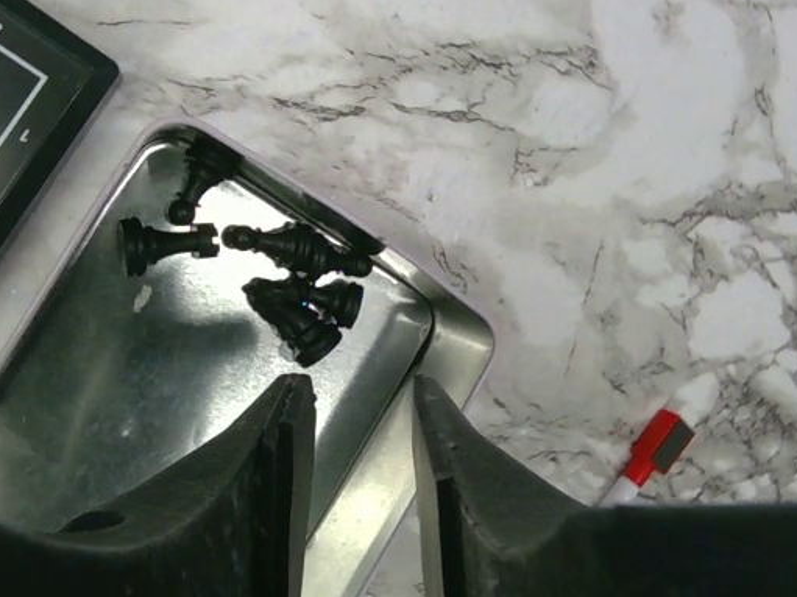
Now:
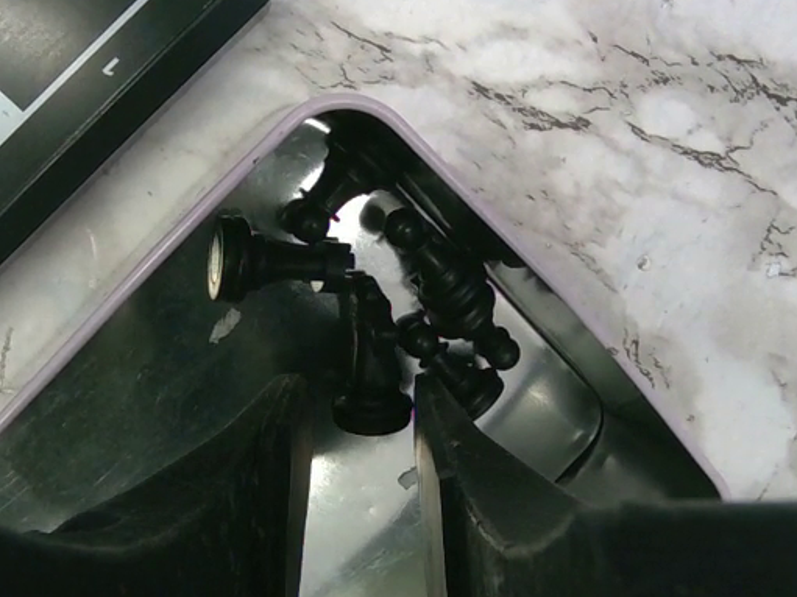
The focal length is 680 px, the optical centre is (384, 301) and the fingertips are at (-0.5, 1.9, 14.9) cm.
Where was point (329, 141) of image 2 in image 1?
[186, 157]
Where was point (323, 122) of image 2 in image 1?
[175, 144]
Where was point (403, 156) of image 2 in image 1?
[231, 155]
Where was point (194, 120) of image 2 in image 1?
[89, 163]
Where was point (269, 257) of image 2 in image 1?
[158, 241]
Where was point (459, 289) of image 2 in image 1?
[300, 241]
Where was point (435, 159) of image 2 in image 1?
[252, 154]
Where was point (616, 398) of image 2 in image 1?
[433, 292]
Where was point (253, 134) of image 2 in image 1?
[122, 162]
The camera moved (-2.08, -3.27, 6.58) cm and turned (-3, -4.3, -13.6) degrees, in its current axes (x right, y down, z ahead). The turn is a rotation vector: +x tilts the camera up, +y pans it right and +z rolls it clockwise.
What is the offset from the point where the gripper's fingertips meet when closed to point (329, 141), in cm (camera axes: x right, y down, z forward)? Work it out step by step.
Match in image 1: (186, 157)
Lens distortion: small
Without the rotation = (186, 157) rotated by (3, 4.3, 13.6) degrees = (281, 86)
Disparity in y = 86 − 141 = -55 px
Pixels from centre = 86 − 301 = -215 px
Depth = (focal length × move down − pixels from centre × move ahead) ÷ disparity = (680 × (-3.27) − (-215) × 6.58) ÷ (-55) = (-2223.6 − (-1414.7)) ÷ (-55) = -808.9 ÷ (-55) = 14.7 cm
Right of the camera = (x − centre x) × depth ÷ focal length = (329 − 384) × 14.7 ÷ 680 = -1.2 cm
Down from the camera = (y − centre y) × depth ÷ focal length = (141 − 301) × 14.7 ÷ 680 = -3.5 cm
Offset = (right, down, depth) − fingertips = (-1.2, -3.5, 14.7) − (-0.5, 1.9, 14.9) = (-0.7, -5.4, -0.2) cm
Would closing now pinch that exact spot? no
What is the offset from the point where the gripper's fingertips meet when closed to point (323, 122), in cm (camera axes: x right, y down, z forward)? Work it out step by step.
Match in image 1: (175, 144)
Lens distortion: small
Without the rotation = (175, 144) rotated by (3, 4.3, 13.6) degrees = (273, 71)
Disparity in y = 71 − 122 = -51 px
Pixels from centre = 71 − 301 = -230 px
Depth = (focal length × move down − pixels from centre × move ahead) ÷ disparity = (680 × (-3.27) − (-230) × 6.58) ÷ (-51) = (-2223.6 − (-1513.4)) ÷ (-51) = -710.2 ÷ (-51) = 13.9 cm
Right of the camera = (x − centre x) × depth ÷ focal length = (323 − 384) × 13.9 ÷ 680 = -1.2 cm
Down from the camera = (y − centre y) × depth ÷ focal length = (122 − 301) × 13.9 ÷ 680 = -3.7 cm
Offset = (right, down, depth) − fingertips = (-1.2, -3.7, 13.9) − (-0.5, 1.9, 14.9) = (-0.7, -5.6, -1.0) cm
Would closing now pinch that exact spot? no
